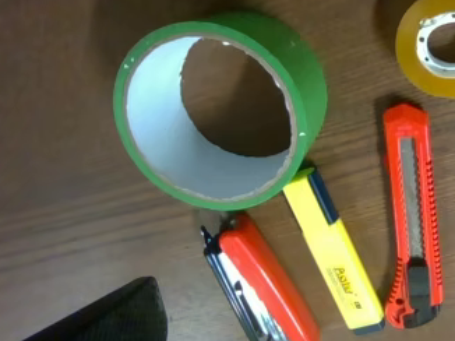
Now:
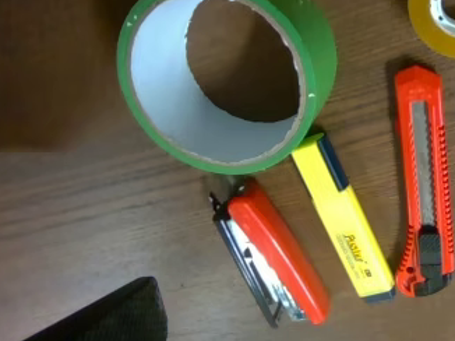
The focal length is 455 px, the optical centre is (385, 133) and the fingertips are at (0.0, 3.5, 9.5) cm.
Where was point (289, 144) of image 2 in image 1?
[280, 181]
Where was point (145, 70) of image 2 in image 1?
[141, 110]
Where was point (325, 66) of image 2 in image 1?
[316, 106]
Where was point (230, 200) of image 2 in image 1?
[222, 234]
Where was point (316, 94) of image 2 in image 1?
[306, 133]
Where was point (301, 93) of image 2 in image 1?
[292, 133]
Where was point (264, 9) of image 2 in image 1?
[257, 53]
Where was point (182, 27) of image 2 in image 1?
[177, 66]
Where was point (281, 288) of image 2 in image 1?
[271, 321]
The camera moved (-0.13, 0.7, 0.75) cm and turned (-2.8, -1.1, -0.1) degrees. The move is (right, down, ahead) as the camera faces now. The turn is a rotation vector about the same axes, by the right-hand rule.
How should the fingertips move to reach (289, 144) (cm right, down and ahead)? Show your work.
Same point in image 1: (280, 181)
Lens distortion: small
With the camera's turn undone = (280, 181) rotated by (2.8, 1.1, 0.1) degrees = (289, 158)
Shift in y = 158 - 144 = 14 px
Pixels from centre = 158 - 133 = 25 px
Depth = (focal length * move down - pixels from centre * move ahead) / shift = (455 * 0.7 - 25 * 0.75) / 14 = (318.5 - 18.75) / 14 = 299.75 / 14 = 21.4 cm
Right of the camera = (x - centre x) * depth / focal length = (289 - 385) * 21.4 / 455 = -4.5 cm
Down from the camera = (y - centre y) * depth / focal length = (144 - 133) * 21.4 / 455 = 0.5 cm
From the fingertips = (right, down, depth) - fingertips = (-4.5, 0.5, 21.4) - (0.0, 3.5, 9.5) = (-4.5, -3.0, 11.9) cm
Between the fingers? no
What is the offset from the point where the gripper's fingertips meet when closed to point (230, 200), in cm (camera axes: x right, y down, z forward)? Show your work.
Same point in image 1: (222, 234)
Lens distortion: small
With the camera's turn undone = (222, 234) rotated by (2.8, 1.1, 0.1) degrees = (233, 210)
Shift in y = 210 - 200 = 10 px
Pixels from centre = 210 - 133 = 77 px
Depth = (focal length * move down - pixels from centre * move ahead) / shift = (455 * 0.7 - 77 * 0.75) / 10 = (318.5 - 57.75) / 10 = 260.75 / 10 = 26.1 cm
Right of the camera = (x - centre x) * depth / focal length = (230 - 385) * 26.1 / 455 = -8.9 cm
Down from the camera = (y - centre y) * depth / focal length = (200 - 133) * 26.1 / 455 = 3.8 cm
From the fingertips = (right, down, depth) - fingertips = (-8.9, 3.8, 26.1) - (0.0, 3.5, 9.5) = (-8.9, 0.3, 16.6) cm
Between the fingers? no
